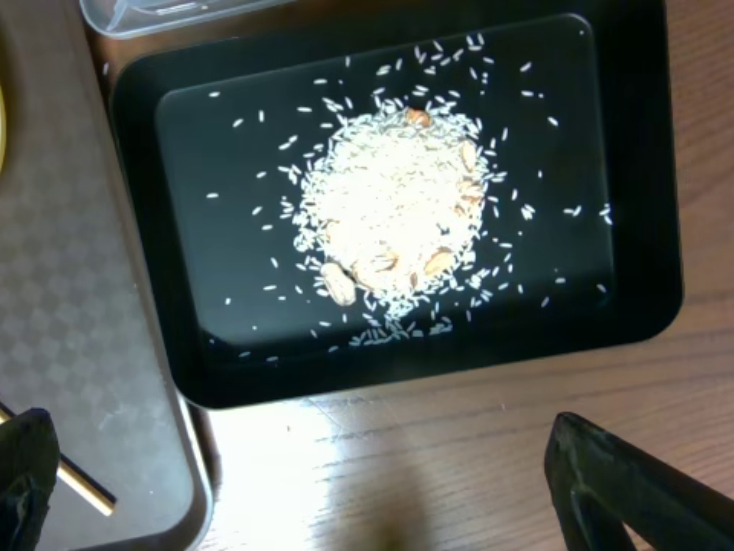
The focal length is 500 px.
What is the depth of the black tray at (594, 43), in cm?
25.9
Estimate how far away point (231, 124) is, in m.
0.28
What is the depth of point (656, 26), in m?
0.24
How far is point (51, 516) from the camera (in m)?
0.32
